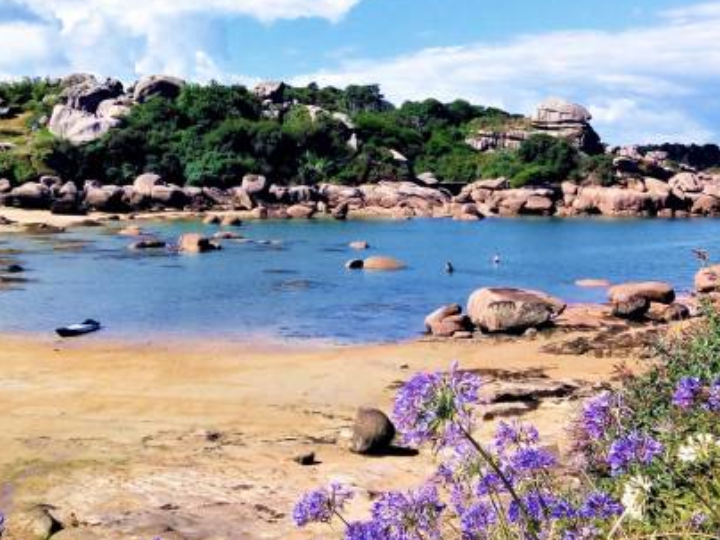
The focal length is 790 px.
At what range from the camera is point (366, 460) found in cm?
1253

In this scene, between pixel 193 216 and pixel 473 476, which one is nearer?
pixel 473 476

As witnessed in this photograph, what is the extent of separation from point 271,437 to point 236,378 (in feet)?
17.3

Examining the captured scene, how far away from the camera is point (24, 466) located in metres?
12.1

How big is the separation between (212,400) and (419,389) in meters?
13.4

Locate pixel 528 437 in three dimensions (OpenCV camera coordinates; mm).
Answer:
(886, 884, 4277)

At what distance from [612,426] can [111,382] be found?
14.2 metres

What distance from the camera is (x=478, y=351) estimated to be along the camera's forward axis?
22.0m

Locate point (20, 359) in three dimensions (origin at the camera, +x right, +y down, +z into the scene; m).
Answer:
(-8.97, 2.35, 20.59)

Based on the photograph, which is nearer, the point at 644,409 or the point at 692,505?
the point at 692,505

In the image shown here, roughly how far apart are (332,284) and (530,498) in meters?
32.7

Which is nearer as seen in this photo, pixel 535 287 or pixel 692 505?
pixel 692 505

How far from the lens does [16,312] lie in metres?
28.3

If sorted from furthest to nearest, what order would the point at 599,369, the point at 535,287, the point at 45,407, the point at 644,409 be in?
the point at 535,287, the point at 599,369, the point at 45,407, the point at 644,409

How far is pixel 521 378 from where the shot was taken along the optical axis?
17.9 metres

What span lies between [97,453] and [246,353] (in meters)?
10.0

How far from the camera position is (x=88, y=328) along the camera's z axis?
24857 millimetres

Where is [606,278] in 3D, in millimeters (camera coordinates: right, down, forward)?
(12266, 418, 40161)

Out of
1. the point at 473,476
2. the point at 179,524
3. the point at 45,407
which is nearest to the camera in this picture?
the point at 473,476

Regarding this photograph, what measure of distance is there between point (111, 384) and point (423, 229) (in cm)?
5198

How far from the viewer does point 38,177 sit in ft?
250

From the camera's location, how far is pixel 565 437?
12804mm

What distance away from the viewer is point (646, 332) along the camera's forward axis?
2202 centimetres
